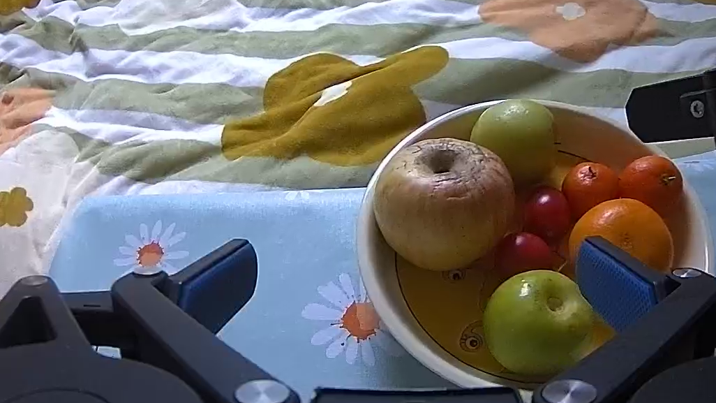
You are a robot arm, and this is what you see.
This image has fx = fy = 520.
Query: Is the large wrinkled brown apple too wide for the jaws at an opening of 16 cm?
Options: No | Yes
Result: No
Query: Toward the white bowl at (700,222): must the light-blue daisy cloth at (202,236) shift left or right in the frame?
Options: left | right
Result: right
Query: With the large wrinkled brown apple as the goal, is the required motion of the white bowl at (700,222) to the left or to the right in the image?
Options: left | right
Result: left
